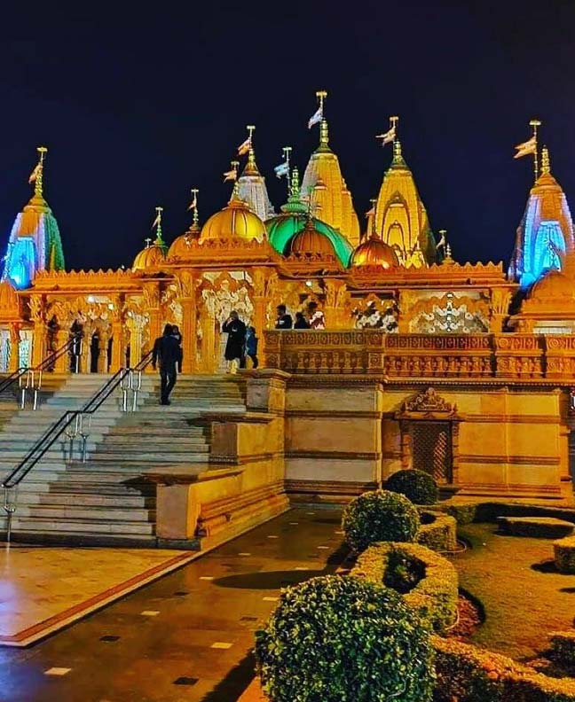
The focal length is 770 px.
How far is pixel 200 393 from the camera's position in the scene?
1614 centimetres

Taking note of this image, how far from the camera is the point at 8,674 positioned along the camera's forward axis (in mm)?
5234

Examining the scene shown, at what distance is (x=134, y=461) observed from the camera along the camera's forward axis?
12812 mm

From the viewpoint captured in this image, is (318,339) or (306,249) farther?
(306,249)

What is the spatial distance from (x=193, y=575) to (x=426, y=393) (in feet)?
30.2

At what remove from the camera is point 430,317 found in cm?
2514

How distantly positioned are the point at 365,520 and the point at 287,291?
14699 millimetres

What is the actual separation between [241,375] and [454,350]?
485cm

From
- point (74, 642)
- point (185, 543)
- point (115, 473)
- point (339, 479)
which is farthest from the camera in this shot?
point (339, 479)

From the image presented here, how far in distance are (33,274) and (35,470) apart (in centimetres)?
2211

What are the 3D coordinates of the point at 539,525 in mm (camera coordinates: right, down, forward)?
(3920, 2717, 11938)

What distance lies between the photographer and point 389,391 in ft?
55.6

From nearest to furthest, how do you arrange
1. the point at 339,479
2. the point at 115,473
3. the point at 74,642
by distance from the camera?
1. the point at 74,642
2. the point at 115,473
3. the point at 339,479

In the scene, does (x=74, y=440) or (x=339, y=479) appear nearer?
(x=74, y=440)

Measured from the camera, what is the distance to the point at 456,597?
640 centimetres

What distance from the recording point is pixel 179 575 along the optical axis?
28.2 ft

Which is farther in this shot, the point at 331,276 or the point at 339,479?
the point at 331,276

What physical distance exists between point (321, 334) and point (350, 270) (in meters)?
8.40

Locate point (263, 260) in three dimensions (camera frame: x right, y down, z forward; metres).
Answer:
(-0.68, -2.52, 21.22)

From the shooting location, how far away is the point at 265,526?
41.9 feet

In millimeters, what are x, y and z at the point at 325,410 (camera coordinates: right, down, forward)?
(805, 1279, 16359)

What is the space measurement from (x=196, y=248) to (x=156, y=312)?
3675 millimetres

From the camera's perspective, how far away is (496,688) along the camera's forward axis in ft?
13.8
